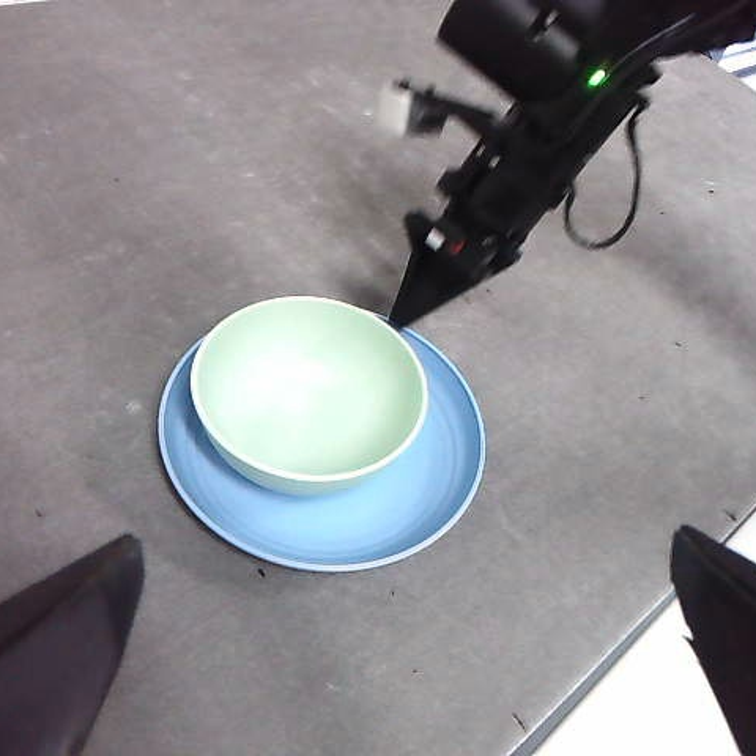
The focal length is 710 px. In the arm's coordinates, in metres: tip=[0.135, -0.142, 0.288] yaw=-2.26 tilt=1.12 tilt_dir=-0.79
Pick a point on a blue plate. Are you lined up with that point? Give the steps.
Blue plate: pixel (430, 496)
Where the gripper would land if lowered vertically: below the image
Offset right in the image: about 0.062 m
Offset up in the image: about 0.189 m
Image right, in the arm's axes = (cos(yaw), sin(yaw)) = (cos(-2.26), sin(-2.26)) = (-0.636, -0.772)
Image up, in the arm's axes = (-sin(yaw), cos(yaw)) = (0.772, -0.636)
Move = offset right * image right + offset up * image up = 0.062 * (-0.636, -0.772) + 0.189 * (0.772, -0.636) = (0.106, -0.168) m
New position = tip + move = (0.135, -0.142) + (0.106, -0.168) = (0.241, -0.310) m
Distance to move = sqrt(0.106^2 + (-0.168)^2) = 0.199 m
Lined up (within 0.02 m)? 0.199 >= 0.02, so no
